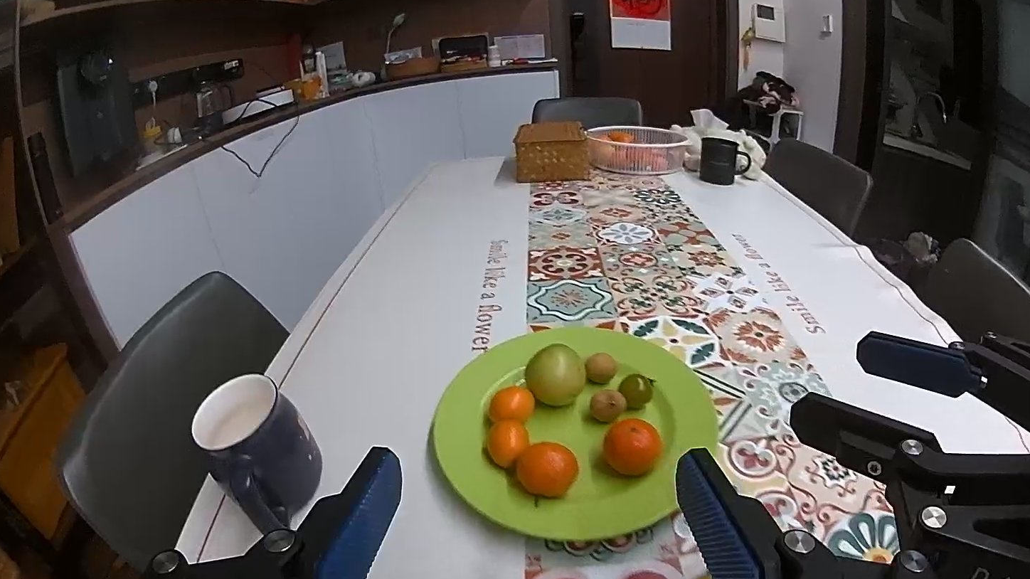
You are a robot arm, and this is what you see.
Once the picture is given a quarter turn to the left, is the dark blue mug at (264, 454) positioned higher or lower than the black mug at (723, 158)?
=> lower
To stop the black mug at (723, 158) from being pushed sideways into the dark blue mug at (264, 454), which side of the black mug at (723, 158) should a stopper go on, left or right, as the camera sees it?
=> left
